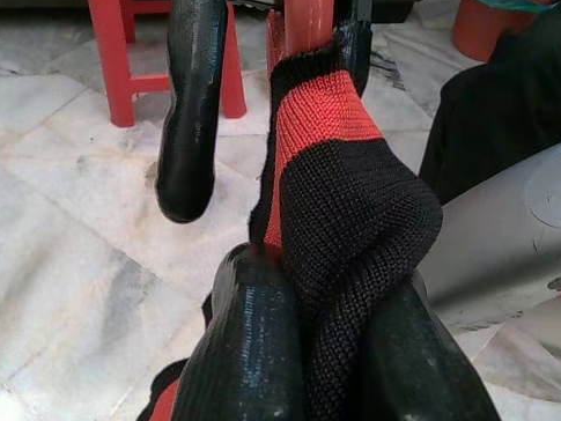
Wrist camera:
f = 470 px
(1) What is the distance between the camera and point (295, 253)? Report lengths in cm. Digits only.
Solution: 7.1
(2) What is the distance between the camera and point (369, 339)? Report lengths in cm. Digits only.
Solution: 6.1
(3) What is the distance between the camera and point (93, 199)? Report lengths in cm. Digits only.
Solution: 104.0
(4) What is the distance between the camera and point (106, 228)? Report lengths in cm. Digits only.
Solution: 99.5
